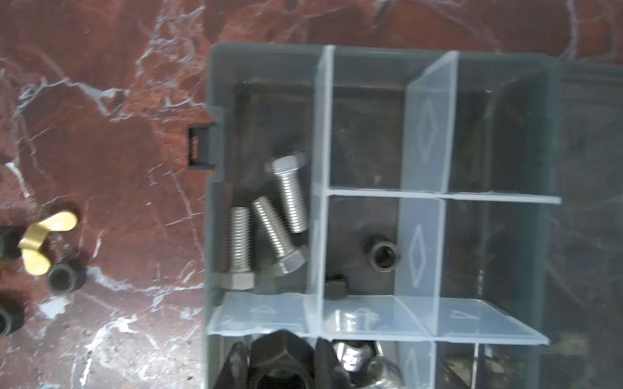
From the camera's viewpoint, is pixel <370, 103> closer in than the dark hex nut @ <279, 384>?
No
Give me the depth of pixel <408, 156>. Reply in plain English.
Somewhere near 20.9 cm.
Compute the depth of pixel <368, 14> in camera coordinates. Reply in plain English.
Depth: 21.2 cm.
Please report the distance between the lens and pixel <484, 153>. Reply in plain English.
22.6 cm.
Less than 10 cm from the camera: is that where pixel <615, 39> is?
No
How far is the dark hex nut @ <279, 384> from pixel <370, 103>? Reply in plain English.
About 17.6 cm, straight-line.
Camera-to-pixel <305, 113> range? Reply in plain English.
Roughly 20.8 cm.
